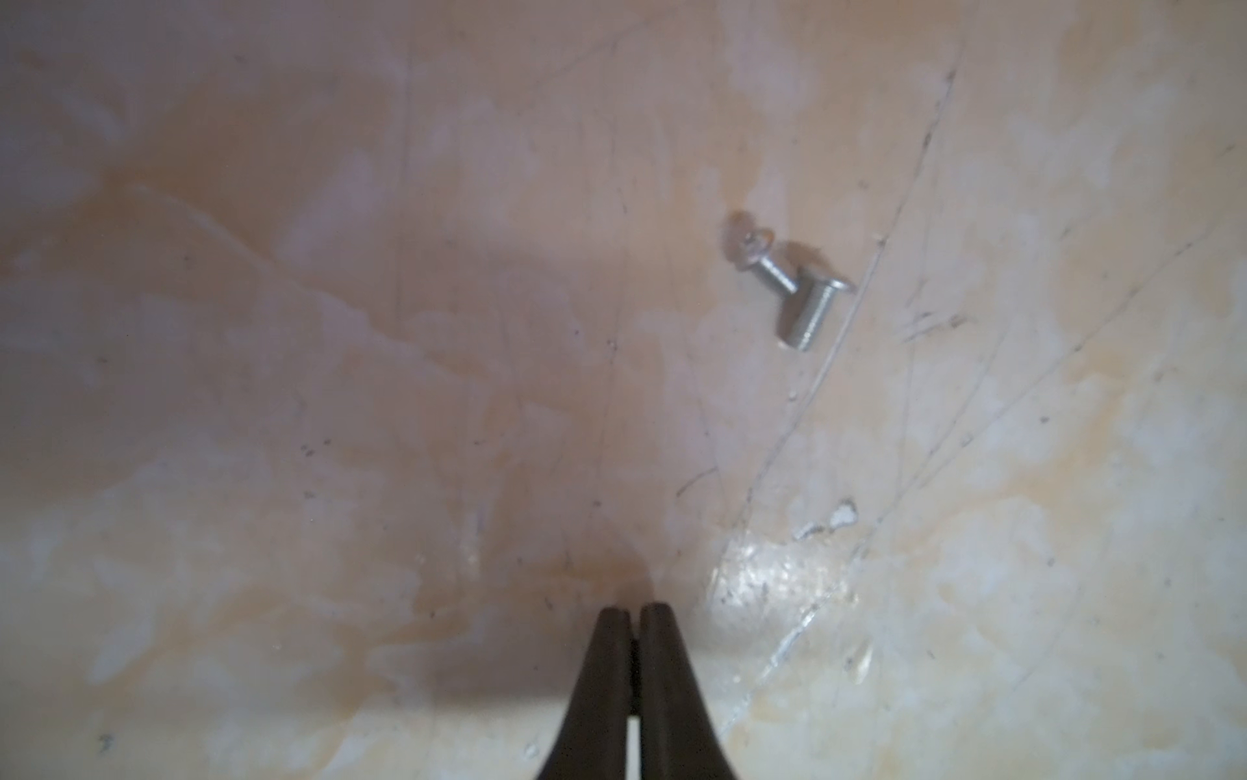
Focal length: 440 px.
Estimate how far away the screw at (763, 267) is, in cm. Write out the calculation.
Actual span ≈ 1.2 cm
Edge pixels: (748, 233), (775, 291)
Apparent span = sqrt((775 - 748)^2 + (291 - 233)^2) = 64 px
Distance = focal length * actual span / apparent span = 440 * 1.2 / 64 = 8.2 cm
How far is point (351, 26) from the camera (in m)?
0.080
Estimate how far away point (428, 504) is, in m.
0.093
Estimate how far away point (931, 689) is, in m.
0.108
